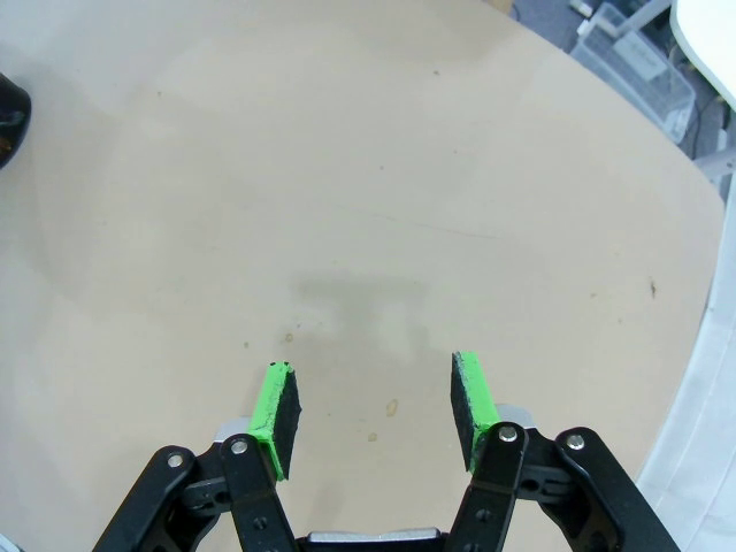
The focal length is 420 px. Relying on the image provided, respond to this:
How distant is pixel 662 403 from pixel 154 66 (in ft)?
1.572

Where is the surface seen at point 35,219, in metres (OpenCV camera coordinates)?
(-0.241, -0.047, 0.230)

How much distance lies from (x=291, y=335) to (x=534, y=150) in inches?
8.27

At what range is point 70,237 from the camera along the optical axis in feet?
0.766

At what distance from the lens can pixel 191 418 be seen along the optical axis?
23.8 cm

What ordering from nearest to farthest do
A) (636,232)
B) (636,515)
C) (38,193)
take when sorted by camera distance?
(636,515), (38,193), (636,232)

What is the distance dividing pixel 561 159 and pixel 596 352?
144 millimetres

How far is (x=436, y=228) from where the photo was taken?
262mm

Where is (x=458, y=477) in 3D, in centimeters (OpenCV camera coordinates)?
(6.0, 13.0, 25.5)

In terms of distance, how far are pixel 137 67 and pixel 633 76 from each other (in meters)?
1.726

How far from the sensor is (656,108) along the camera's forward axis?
1.266 m

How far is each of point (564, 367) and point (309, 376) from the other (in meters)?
0.174

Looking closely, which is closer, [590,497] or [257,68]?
[590,497]

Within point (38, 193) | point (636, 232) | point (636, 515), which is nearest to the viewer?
point (636, 515)

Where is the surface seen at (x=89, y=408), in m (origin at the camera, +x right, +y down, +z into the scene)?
(-0.189, 0.084, 0.229)

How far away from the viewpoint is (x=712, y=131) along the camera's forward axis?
1.337 meters

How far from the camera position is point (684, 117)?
1181 mm

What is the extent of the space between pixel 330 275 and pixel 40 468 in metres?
0.266

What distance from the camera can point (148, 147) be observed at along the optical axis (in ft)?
0.798

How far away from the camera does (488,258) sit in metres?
0.265

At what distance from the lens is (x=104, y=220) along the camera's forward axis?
0.237 m

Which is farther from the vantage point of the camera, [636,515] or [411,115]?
[411,115]
